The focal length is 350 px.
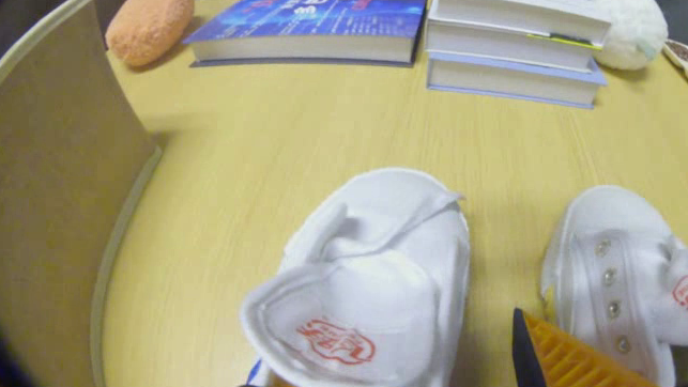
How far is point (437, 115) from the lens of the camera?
0.28m

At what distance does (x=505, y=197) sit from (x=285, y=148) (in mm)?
170

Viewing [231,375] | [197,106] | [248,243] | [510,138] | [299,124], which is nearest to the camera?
[231,375]

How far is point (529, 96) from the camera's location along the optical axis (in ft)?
0.94

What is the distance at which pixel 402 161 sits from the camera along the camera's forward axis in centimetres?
25.0

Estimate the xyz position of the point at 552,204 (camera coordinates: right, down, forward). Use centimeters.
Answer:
(14.1, 1.0, 20.9)

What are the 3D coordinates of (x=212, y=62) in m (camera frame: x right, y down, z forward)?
(-0.171, -0.166, 0.372)

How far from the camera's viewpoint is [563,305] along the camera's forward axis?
135 millimetres

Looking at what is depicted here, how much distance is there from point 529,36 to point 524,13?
1.03 inches

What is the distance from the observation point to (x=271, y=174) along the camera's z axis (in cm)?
25.7

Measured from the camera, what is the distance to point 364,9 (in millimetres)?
356

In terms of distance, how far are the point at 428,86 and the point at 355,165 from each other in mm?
124

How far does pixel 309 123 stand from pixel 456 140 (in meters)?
0.12

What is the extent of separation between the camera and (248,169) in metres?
0.26

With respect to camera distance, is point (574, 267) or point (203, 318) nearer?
point (574, 267)

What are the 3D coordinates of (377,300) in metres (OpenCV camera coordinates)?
(0.011, 0.048, 0.134)

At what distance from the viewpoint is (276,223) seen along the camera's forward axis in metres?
0.23

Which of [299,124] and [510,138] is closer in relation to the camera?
[510,138]

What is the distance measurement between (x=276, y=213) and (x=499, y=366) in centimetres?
17.0

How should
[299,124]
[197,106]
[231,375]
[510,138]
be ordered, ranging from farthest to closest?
[197,106], [299,124], [510,138], [231,375]

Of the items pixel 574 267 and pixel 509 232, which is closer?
pixel 574 267

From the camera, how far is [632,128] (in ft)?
0.81

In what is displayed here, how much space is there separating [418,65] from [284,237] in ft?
0.77
